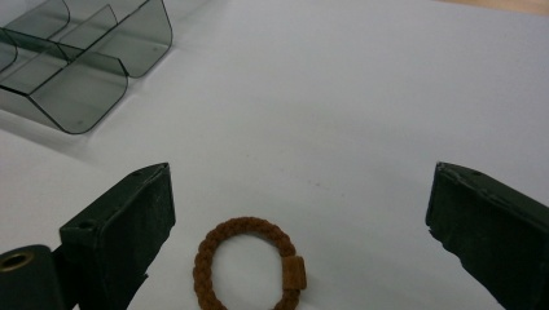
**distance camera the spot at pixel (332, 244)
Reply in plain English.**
The z-distance from the camera to the spot at pixel (332, 244) is 0.14 m.

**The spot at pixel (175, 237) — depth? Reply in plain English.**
Relative to the camera, the spot at pixel (175, 237) sits at a depth of 0.15 m.

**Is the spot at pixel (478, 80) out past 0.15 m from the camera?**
Yes.

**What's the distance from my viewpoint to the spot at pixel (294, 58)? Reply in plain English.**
In camera coordinates, the spot at pixel (294, 58) has a depth of 0.23 m.

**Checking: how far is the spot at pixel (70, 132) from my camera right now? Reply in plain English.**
The spot at pixel (70, 132) is at a depth of 0.18 m.

